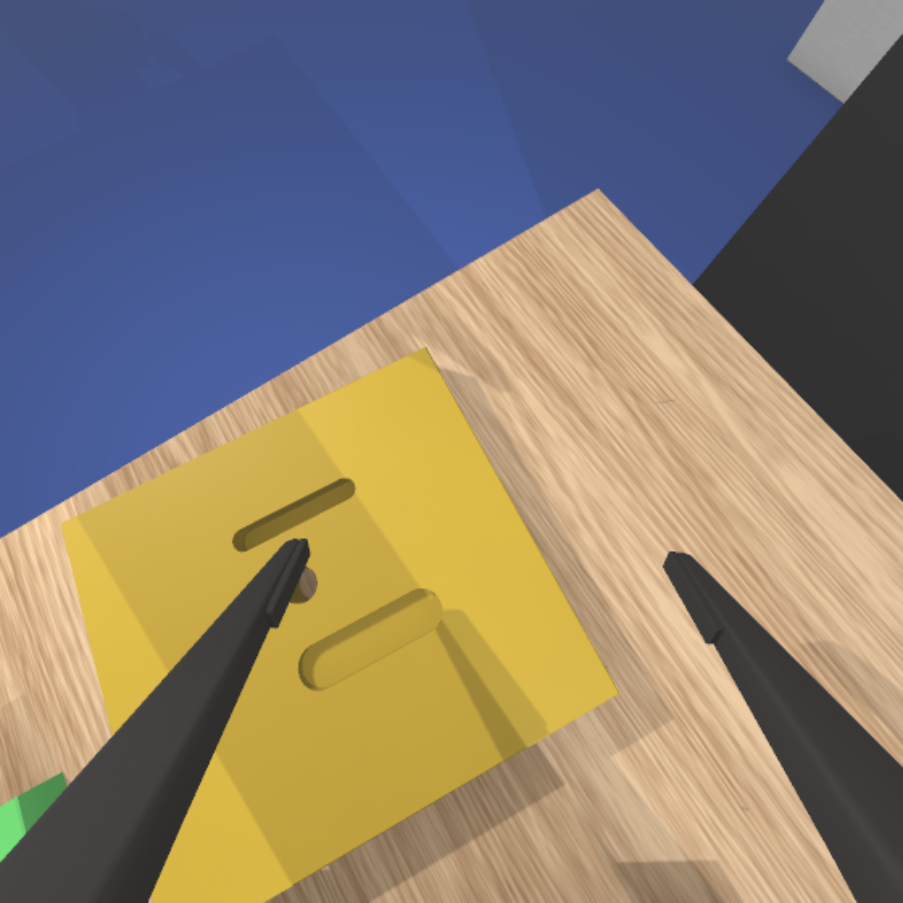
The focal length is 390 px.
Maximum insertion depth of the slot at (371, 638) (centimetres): 0.3
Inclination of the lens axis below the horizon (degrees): 75
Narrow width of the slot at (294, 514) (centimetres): 0.9
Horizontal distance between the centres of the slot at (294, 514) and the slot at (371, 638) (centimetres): 5.2
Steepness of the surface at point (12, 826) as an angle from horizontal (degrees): 1
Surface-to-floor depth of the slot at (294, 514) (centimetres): 0.8
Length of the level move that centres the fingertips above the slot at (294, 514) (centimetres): 7.0
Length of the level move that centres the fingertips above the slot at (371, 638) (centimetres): 4.8
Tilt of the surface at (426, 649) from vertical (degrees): 90
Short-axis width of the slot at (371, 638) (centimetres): 1.5
